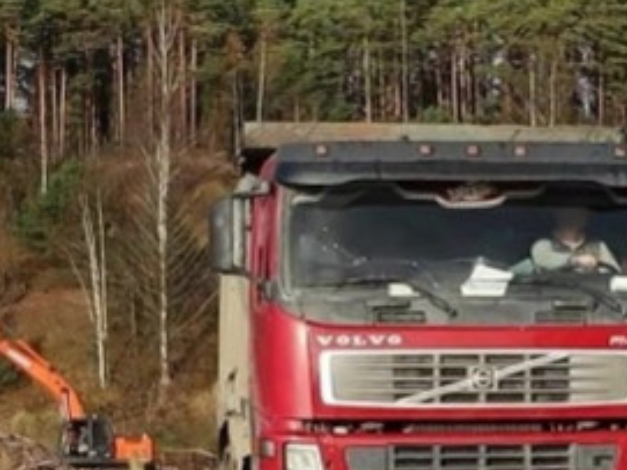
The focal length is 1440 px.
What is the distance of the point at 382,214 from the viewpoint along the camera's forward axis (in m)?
8.46

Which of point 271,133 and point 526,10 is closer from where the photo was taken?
point 271,133

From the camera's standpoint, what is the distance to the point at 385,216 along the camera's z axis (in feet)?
27.8

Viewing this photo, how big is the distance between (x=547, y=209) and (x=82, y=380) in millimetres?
39166

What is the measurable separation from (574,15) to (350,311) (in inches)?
2274

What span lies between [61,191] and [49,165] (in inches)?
385

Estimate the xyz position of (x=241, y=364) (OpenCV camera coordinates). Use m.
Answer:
(-0.49, 0.90, 10.00)

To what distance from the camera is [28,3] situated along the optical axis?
217 ft

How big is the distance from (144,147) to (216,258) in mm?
38952

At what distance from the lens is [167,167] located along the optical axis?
147 ft

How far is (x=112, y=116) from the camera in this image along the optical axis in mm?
65878

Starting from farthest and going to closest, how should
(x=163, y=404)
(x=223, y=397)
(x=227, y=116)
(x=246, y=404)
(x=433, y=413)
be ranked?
(x=227, y=116), (x=163, y=404), (x=223, y=397), (x=246, y=404), (x=433, y=413)

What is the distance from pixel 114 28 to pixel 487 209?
58.1 metres

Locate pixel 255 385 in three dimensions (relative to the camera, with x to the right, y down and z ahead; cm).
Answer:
(-35, 92, 883)

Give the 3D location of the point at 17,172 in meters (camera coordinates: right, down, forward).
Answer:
(-11.97, -2.50, 60.02)

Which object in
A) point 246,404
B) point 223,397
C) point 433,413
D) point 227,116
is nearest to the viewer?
point 433,413

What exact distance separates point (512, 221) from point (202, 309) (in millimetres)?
38996

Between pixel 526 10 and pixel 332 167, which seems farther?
pixel 526 10

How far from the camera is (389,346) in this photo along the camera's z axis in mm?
7972

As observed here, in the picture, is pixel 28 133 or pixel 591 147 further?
pixel 28 133

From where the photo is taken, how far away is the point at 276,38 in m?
66.2

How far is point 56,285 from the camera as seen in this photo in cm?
5192

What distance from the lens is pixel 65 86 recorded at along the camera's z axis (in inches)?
2568
